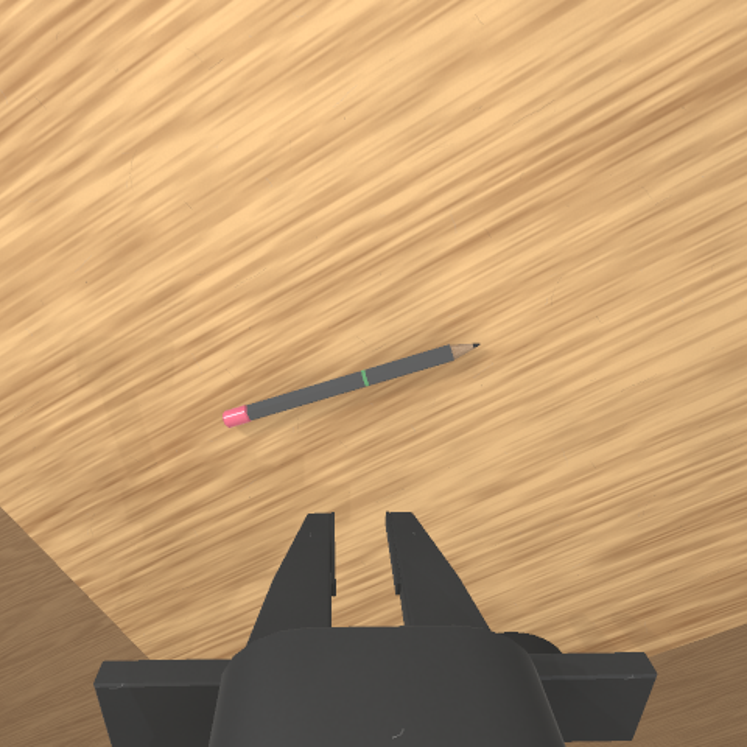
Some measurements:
[request] In this image, is the pencil less than 93 millimeters from the tips of the fingers?
[reply] No.
[request] Is the point at 13,332 at a distance of less than 160 millimeters from the tips of the gripper fingers?
[reply] No.
[request] Is the point at 556,414 to your left, gripper-wise?
[reply] No.
[request] How far must you still advance to be level with the point at 556,414, in mm?
[reply] It's 125 millimeters.
